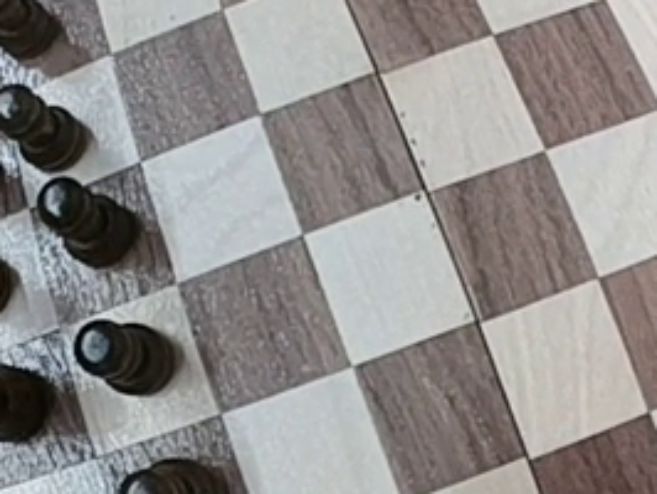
Quick sanity check: pixel [366, 418] more than 9cm out from the camera? Yes or no? -> Yes
Would pixel [109, 329] be farther from the viewpoint than pixel [514, 122]? Yes or no? -> No
Distance of pixel [300, 104] from the lens? -> ~19cm
